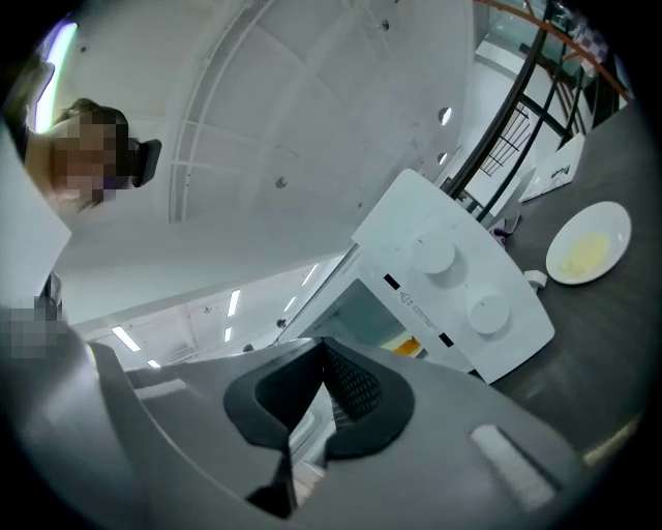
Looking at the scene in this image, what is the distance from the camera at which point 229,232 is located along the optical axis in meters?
2.29

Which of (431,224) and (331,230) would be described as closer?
(431,224)

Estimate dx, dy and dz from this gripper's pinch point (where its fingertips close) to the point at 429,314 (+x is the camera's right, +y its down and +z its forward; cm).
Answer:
(11.3, 0.0, 3.4)

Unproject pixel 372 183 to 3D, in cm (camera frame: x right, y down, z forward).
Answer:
(143.5, -248.0, 448.9)

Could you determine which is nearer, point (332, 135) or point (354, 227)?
point (332, 135)

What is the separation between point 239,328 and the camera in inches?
196.81

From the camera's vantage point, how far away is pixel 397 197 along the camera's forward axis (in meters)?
0.14

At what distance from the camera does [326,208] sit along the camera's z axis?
4058 millimetres

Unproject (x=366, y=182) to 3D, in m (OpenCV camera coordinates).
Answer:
(1.181, -2.389, 4.284)

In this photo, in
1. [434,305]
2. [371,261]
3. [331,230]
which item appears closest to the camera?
[434,305]

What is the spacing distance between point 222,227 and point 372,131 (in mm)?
3885

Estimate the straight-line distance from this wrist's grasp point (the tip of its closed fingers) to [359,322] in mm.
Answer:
456

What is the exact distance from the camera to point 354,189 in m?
4.19

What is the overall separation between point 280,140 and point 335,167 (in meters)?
1.48

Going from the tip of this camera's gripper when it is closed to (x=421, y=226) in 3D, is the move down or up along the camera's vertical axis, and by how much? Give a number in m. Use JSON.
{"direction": "up", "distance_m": 0.087}

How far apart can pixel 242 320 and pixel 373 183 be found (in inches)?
244.07

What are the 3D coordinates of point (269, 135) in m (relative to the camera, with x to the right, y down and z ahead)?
(-0.913, -2.038, 2.004)

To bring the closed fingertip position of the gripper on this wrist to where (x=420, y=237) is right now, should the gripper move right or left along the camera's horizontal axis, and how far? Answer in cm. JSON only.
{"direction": "right", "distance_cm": 8.7}

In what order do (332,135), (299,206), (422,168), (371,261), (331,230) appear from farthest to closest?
1. (422,168)
2. (331,230)
3. (299,206)
4. (332,135)
5. (371,261)

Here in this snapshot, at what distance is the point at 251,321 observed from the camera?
5.12 m

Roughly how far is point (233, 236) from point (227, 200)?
682 millimetres

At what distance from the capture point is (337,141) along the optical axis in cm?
280.7

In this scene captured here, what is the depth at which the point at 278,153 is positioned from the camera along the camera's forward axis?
234.1 centimetres

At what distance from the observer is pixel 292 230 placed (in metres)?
3.24

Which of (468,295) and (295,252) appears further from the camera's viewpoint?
(295,252)

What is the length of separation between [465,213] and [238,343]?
23.651 ft

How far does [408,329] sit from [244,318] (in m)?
5.68
